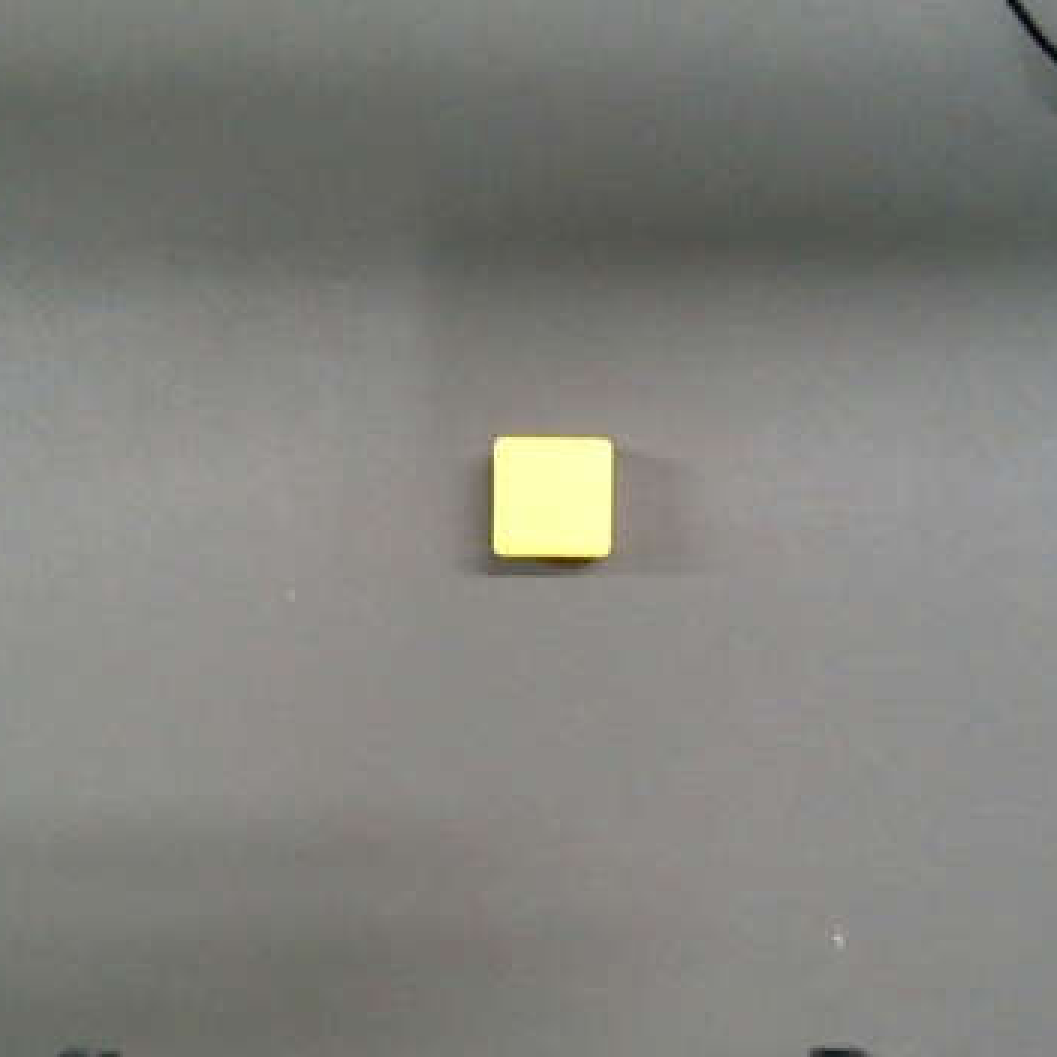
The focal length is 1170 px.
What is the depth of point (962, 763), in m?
0.544
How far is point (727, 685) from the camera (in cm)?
54.8
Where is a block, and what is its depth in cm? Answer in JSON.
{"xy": [549, 477], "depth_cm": 49.6}
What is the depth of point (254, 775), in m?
0.571
